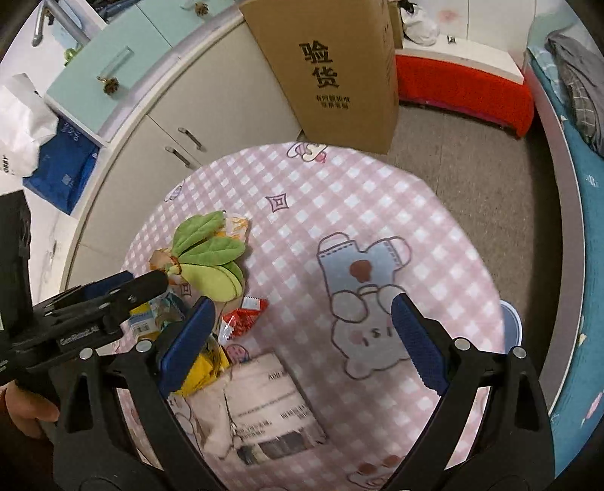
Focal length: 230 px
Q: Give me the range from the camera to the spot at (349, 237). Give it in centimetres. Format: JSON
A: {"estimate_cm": 22}
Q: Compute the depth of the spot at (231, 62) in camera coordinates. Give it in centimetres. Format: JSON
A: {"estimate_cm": 62}
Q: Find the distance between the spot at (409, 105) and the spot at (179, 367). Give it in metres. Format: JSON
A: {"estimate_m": 1.45}
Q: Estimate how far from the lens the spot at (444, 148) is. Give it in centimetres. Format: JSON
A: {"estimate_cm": 95}
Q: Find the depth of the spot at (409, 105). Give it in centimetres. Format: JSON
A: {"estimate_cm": 110}
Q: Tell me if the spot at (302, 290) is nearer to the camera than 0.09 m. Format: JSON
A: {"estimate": false}
